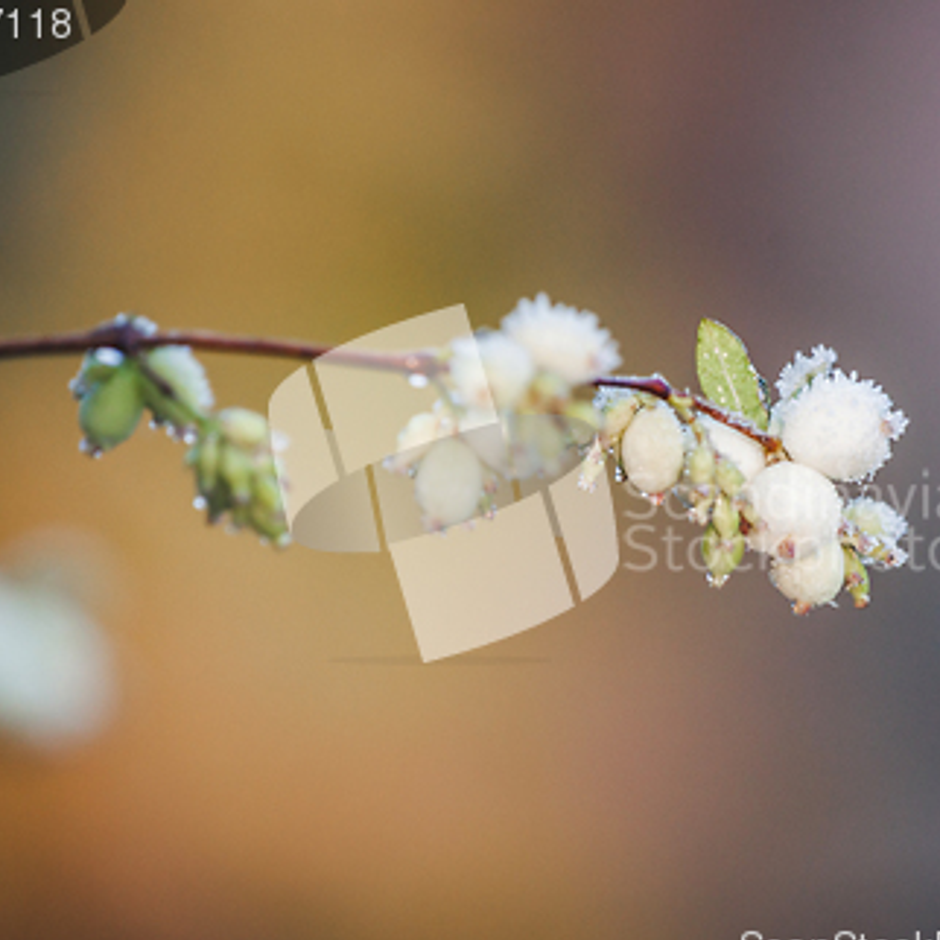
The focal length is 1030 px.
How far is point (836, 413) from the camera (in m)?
0.093
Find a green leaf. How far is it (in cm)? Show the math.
Pixel: (728, 372)
Edges: (702, 322), (760, 427)
Size in pixels = √((760 - 702)² + (427 - 322)²) = 120 px
True size ≈ 1.1 cm
Distance from the camera = focal length · true size / size in pixels = 1030 · 1.1 / 120 = 9.4 cm
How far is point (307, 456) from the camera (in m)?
0.082
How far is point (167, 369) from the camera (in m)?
0.070
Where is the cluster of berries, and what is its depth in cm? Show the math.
Pixel: (669, 442)
Edges: (442, 395), (903, 524)
Size in pixels = √((903 - 442)² + (524 - 395)²) = 479 px
True size ≈ 4.1 cm
Distance from the camera = focal length · true size / size in pixels = 1030 · 4.1 / 479 = 8.8 cm
